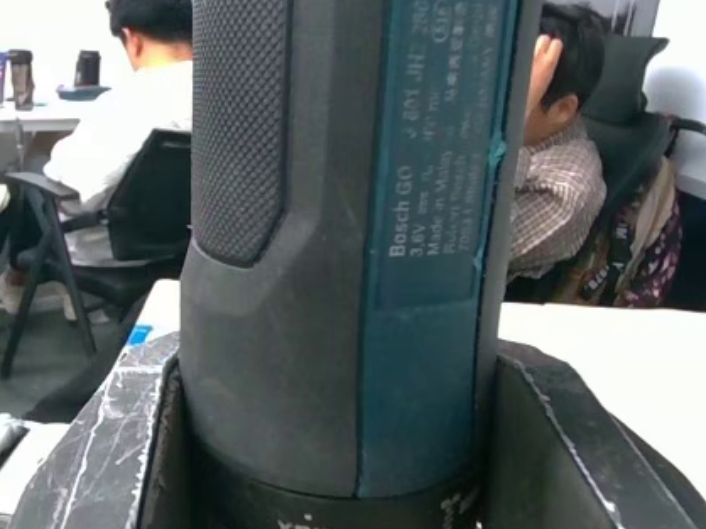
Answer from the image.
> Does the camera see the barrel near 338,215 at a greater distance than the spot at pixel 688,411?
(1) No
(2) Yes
1
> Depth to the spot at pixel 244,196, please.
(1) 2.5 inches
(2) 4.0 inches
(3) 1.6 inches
1
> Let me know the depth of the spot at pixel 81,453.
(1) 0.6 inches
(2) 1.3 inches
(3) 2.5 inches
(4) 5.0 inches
3
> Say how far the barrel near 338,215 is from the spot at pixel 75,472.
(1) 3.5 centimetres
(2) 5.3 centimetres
1
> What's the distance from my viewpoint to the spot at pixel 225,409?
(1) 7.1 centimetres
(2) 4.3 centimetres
1
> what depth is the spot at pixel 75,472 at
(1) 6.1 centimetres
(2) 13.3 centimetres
1
